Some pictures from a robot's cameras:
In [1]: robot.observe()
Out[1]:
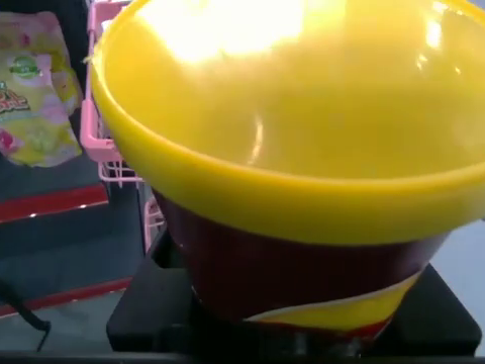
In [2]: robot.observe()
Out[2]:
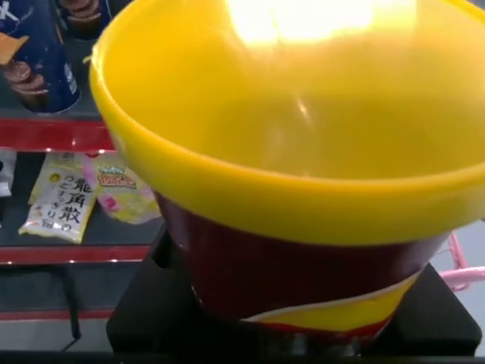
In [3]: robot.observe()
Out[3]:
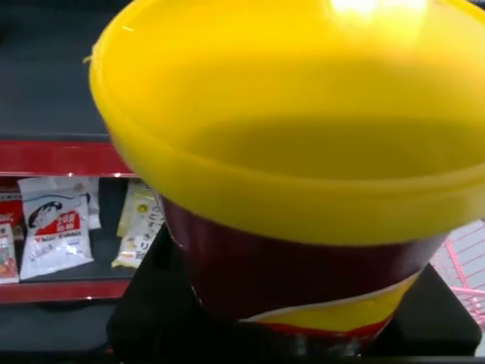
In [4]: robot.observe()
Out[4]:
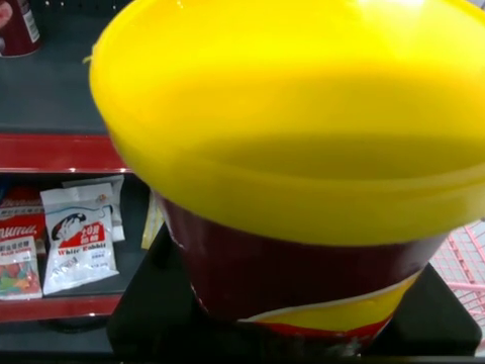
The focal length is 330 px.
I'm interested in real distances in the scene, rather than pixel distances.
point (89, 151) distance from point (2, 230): 479 mm.
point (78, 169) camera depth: 348 mm.
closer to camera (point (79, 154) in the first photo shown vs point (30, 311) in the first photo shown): Point (79, 154) in the first photo shown.
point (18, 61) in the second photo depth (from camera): 304 mm.
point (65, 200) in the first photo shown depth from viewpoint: 594 mm.
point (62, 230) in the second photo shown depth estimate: 717 mm.
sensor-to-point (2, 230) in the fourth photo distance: 665 mm.
